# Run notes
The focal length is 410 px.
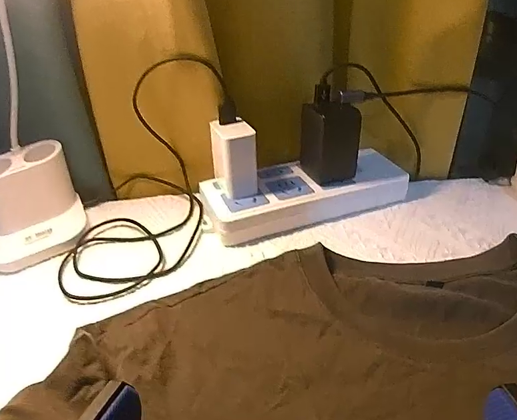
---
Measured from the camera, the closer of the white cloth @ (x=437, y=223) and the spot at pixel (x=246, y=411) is the spot at pixel (x=246, y=411).
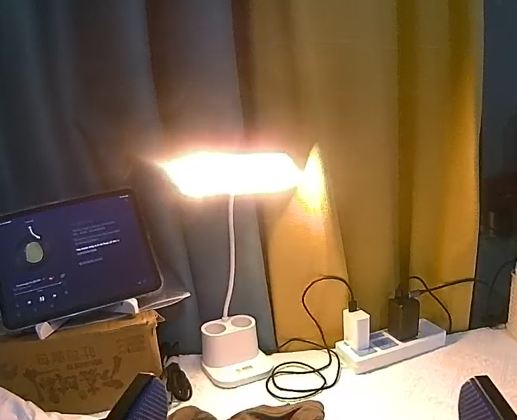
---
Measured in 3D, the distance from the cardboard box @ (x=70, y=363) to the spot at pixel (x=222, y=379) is 23cm.
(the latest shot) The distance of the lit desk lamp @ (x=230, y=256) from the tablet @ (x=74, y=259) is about 23cm.
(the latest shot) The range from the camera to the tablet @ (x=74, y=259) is 54cm.
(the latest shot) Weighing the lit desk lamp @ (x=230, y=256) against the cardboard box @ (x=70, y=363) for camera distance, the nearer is the cardboard box.
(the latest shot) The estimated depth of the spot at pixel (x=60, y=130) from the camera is 59cm.
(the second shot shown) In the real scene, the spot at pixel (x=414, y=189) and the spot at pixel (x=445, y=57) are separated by 21cm, point to point.
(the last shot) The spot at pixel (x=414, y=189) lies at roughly 60cm from the camera.
